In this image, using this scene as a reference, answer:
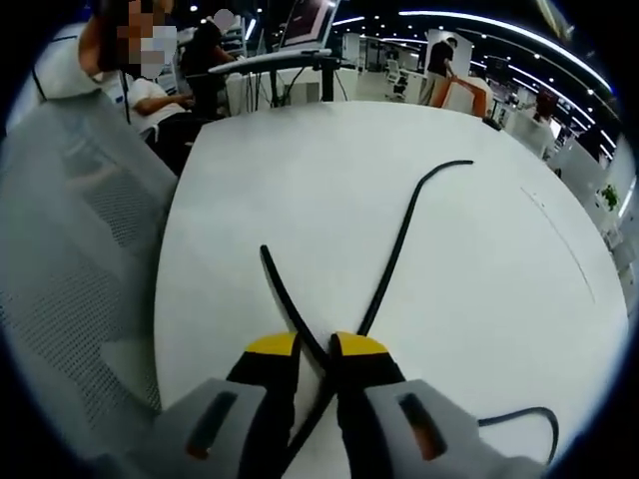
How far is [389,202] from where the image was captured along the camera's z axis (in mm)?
205

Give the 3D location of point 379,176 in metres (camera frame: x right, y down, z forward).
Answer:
(0.073, -0.077, 0.237)

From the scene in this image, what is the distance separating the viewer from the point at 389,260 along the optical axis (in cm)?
15.7

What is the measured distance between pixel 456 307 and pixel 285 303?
0.129 m

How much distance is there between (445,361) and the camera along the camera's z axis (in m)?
0.105

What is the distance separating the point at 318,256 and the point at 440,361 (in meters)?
0.122

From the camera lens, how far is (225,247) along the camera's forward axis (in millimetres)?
169

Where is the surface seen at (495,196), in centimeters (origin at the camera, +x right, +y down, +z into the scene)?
(26.3, -6.6, 22.6)

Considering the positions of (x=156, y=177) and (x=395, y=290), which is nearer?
(x=395, y=290)

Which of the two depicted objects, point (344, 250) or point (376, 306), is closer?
point (376, 306)

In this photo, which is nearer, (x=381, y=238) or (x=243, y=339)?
(x=243, y=339)

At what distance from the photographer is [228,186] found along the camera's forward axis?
229 mm

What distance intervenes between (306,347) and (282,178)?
184 millimetres

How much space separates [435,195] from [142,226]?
34.4 cm

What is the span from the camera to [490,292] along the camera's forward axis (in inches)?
5.29

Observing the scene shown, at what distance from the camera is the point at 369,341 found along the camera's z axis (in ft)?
0.325

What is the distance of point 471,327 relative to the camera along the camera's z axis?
0.387 feet
